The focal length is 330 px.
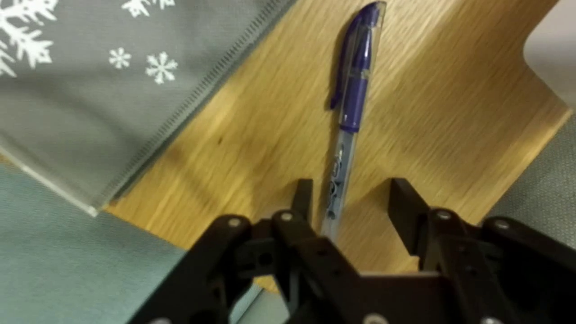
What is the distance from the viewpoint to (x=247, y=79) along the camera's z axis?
14.8 cm

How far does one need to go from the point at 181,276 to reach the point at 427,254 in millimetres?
84

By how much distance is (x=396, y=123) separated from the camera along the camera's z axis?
6.33 inches

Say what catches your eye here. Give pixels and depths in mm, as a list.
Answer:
- pen (350, 126): 148 mm

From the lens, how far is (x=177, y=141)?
15.3 centimetres

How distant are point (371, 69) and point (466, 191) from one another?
0.087 metres

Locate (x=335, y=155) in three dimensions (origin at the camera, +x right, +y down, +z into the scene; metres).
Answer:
(0.022, -0.004, 0.158)

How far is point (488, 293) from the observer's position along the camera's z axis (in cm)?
7.8

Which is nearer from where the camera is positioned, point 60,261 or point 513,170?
point 513,170

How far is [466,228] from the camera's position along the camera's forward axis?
0.127m

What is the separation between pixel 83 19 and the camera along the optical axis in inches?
5.07

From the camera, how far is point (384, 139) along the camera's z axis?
163 mm

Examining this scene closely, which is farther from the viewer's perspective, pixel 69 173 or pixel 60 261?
pixel 60 261

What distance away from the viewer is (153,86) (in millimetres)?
139

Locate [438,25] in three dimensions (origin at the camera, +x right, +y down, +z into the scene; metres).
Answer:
(0.066, -0.062, 0.148)

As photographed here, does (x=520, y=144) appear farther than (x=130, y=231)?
No

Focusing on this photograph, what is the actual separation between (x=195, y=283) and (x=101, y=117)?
0.298ft

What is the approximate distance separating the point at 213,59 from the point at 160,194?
7.0 centimetres
